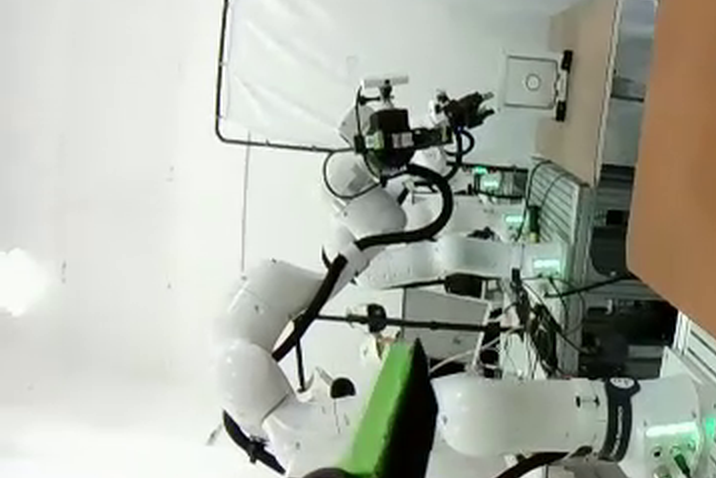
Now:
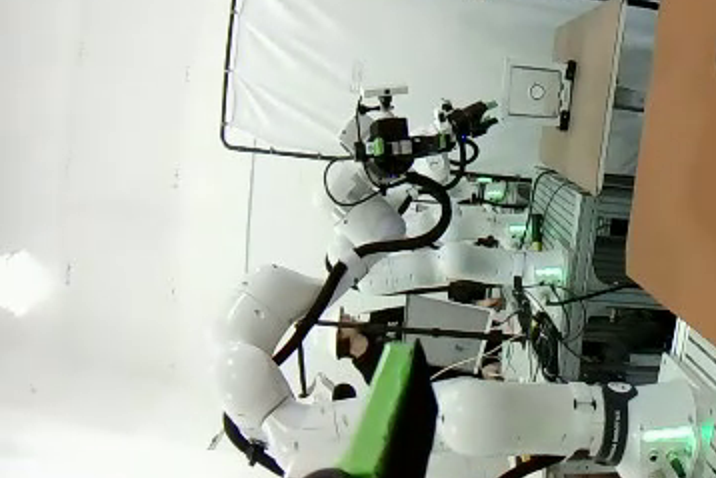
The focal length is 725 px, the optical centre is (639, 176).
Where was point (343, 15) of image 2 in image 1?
[336, 6]
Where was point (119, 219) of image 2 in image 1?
[113, 213]
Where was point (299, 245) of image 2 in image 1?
[297, 238]
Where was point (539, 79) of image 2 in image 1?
[534, 68]
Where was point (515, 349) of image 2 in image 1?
[513, 340]
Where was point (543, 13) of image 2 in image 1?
[537, 2]
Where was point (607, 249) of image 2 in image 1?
[604, 239]
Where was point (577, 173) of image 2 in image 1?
[574, 163]
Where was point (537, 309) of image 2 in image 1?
[535, 301]
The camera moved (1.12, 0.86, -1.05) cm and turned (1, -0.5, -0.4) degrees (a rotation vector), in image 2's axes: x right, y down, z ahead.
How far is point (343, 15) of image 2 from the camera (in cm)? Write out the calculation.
Same point in image 1: (336, 6)
Lens distortion: too large to triangulate
Estimated depth ≈ 316.1 cm
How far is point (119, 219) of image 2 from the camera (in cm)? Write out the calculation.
Same point in image 1: (113, 213)
Lens distortion: too large to triangulate
Estimated depth ≈ 324.3 cm
